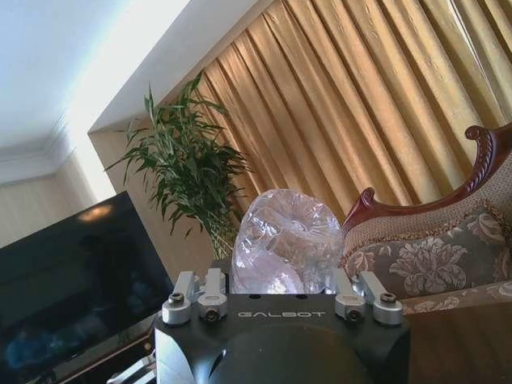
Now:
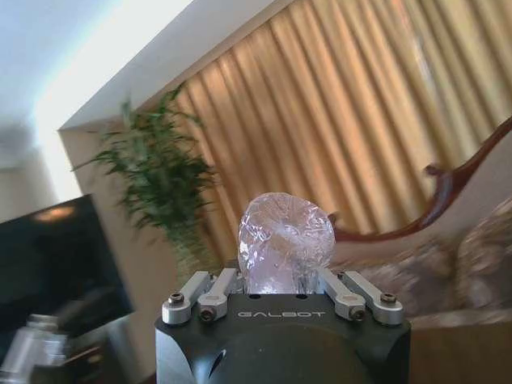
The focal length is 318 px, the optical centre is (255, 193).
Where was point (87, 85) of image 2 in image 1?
[110, 85]
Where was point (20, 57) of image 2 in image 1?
[45, 67]
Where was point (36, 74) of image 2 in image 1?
[62, 81]
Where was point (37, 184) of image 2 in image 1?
[76, 187]
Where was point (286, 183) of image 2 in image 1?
[316, 160]
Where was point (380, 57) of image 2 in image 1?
[406, 16]
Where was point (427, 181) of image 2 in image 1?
[468, 144]
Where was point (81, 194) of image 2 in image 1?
[116, 192]
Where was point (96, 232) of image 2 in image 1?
[135, 227]
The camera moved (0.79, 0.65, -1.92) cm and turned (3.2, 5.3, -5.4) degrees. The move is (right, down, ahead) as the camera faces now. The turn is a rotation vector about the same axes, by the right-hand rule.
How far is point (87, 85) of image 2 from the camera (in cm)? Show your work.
In image 1: (110, 85)
Lens distortion: small
With the camera's turn undone = (110, 85) rotated by (-3.2, -5.3, 5.4) degrees = (87, 85)
Parallax in x = 87 − 87 = 0 px, too small to triangulate
Estimated depth ≈ 223.3 cm
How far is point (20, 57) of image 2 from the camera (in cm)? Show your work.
In image 1: (45, 67)
Lens distortion: small
With the camera's turn undone = (45, 67) rotated by (-3.2, -5.3, 5.4) degrees = (18, 58)
Parallax in x = 18 − 20 = -2 px, too small to triangulate
Estimated depth ≈ 191.1 cm
